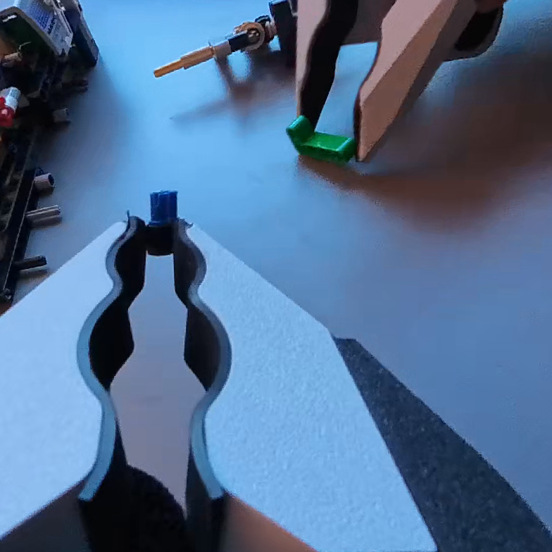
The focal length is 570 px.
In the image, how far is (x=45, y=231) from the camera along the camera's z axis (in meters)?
0.259

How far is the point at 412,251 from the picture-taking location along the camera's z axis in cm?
21.4

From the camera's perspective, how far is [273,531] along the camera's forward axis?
67mm

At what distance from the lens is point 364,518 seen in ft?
0.232

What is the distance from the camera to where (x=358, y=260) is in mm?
216

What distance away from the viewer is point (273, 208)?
0.239 m

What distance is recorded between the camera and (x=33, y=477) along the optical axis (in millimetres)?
67

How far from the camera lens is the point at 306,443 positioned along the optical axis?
7.9 cm
